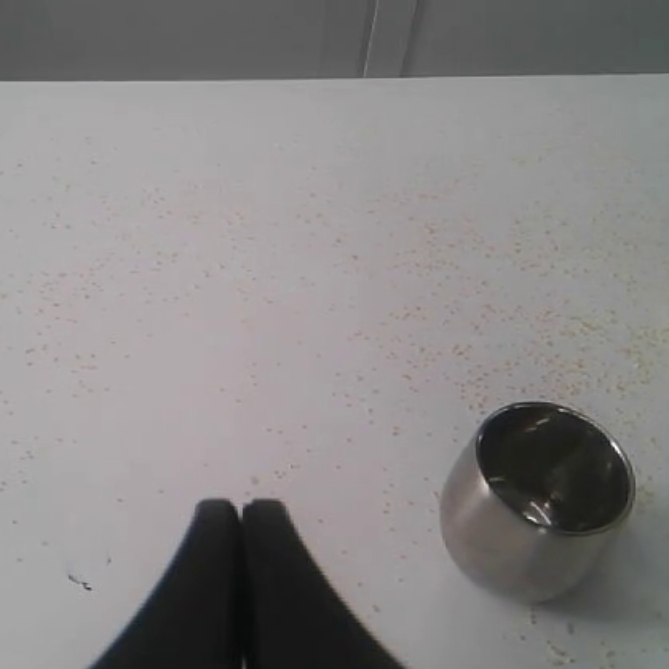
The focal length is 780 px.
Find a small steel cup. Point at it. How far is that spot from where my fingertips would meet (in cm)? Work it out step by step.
Where the fingertips would meet: pixel (238, 557), depth ≈ 12.0 cm
Small steel cup: pixel (537, 495), depth ≈ 39.2 cm
Ahead = object depth - fingertip depth = 39.2 - 12.0 = 27.2 cm
Right of the fingertips ≈ 15.2 cm
Down from the fingertips ≈ 4.1 cm
Distance = √(ahead² + right² + down²) = √(27.2² + 15.2² + 4.1²) = 31.4 cm
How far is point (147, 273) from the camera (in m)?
0.51
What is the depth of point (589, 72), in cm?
108.9
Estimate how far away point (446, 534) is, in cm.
38.1
